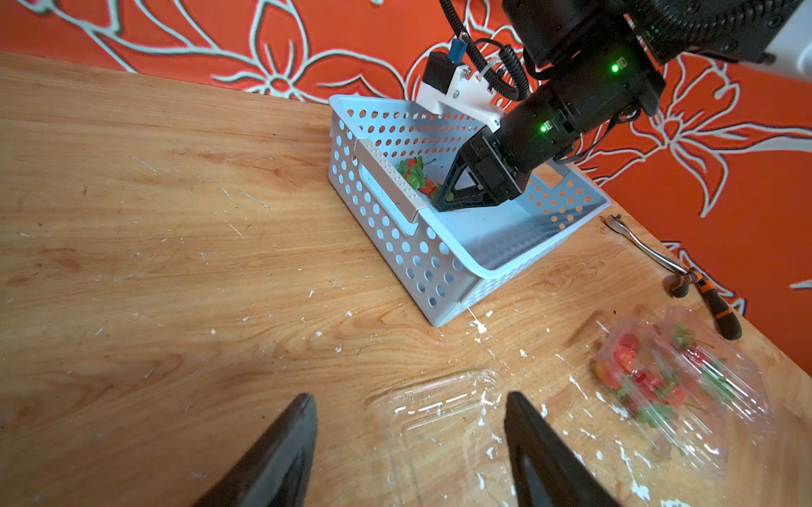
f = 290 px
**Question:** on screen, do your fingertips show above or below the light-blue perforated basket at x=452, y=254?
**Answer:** Below.

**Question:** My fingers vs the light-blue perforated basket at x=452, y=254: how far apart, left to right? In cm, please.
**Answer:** Right 2.8 centimeters.

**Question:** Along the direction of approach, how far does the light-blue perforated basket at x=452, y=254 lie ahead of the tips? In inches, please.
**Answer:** Approximately 4.0 inches.

